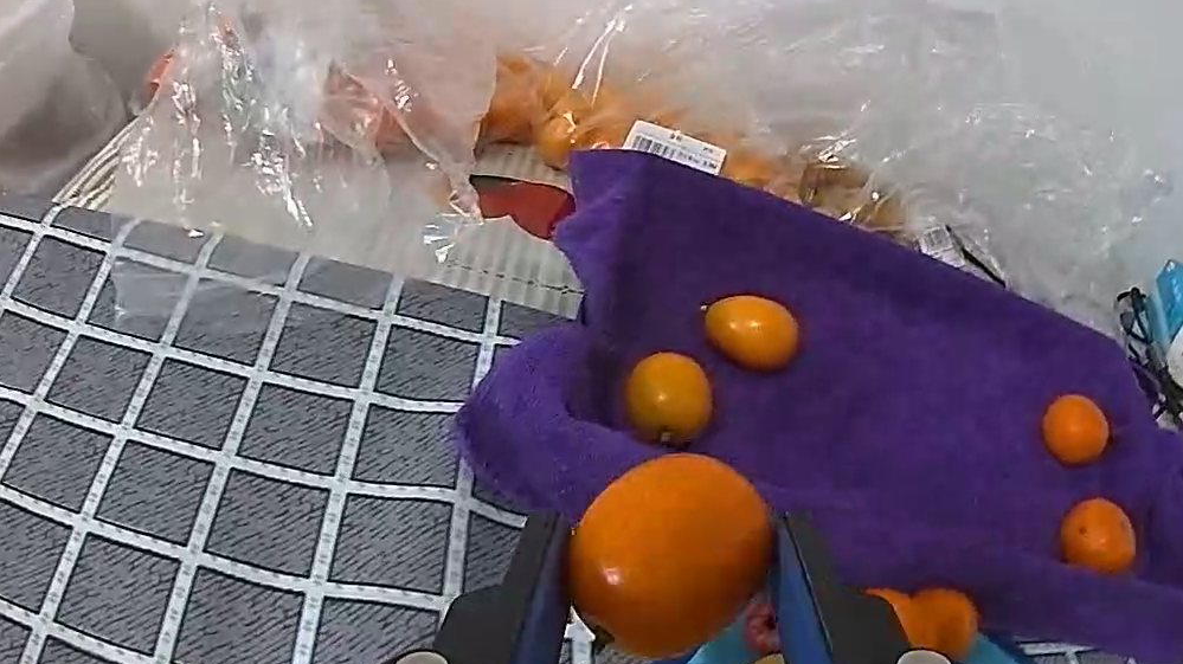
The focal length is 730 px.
1. Compared to the oval yellow-orange fruit at pixel (750,328), is the small orange at pixel (1098,536) down or up on screen?
down
2. Horizontally, relative to the oval yellow-orange fruit at pixel (750,328), is the small orange at pixel (1098,536) left or right in the picture?
right
3. Check this for me: is the oval yellow-orange fruit at pixel (750,328) wider than 0.02 metres? Reply YES or NO.
YES
